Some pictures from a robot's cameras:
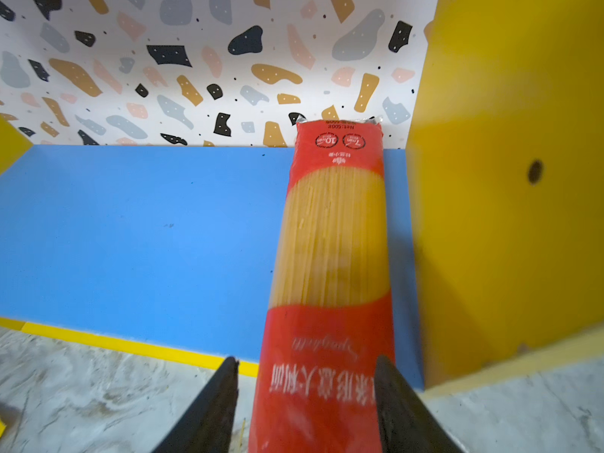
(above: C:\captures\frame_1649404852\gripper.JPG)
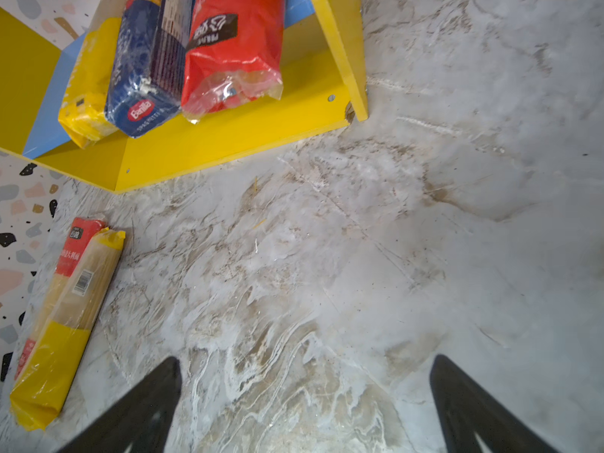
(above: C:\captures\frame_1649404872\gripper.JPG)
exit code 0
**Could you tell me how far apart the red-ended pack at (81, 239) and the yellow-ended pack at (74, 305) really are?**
Roughly 12.3 centimetres

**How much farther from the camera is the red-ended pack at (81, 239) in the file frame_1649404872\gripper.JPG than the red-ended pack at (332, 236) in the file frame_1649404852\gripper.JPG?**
30.5 centimetres

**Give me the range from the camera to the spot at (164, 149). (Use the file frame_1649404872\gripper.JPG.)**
Roughly 46.7 centimetres

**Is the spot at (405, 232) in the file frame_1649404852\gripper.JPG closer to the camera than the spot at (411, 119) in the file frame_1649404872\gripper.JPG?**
Yes

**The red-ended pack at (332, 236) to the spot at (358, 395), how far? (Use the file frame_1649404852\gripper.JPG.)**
Roughly 9.0 centimetres

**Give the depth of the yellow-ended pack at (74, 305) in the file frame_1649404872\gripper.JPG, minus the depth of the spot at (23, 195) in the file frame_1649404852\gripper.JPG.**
12.6 centimetres

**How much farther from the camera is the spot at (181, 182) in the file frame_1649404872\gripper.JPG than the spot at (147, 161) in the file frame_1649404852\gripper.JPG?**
13.6 centimetres

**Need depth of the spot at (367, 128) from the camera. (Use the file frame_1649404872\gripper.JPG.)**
Roughly 29.8 centimetres

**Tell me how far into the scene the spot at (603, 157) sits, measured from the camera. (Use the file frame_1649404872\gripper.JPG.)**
Roughly 19.4 centimetres

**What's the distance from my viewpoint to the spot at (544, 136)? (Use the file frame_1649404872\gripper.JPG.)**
Roughly 21.5 centimetres

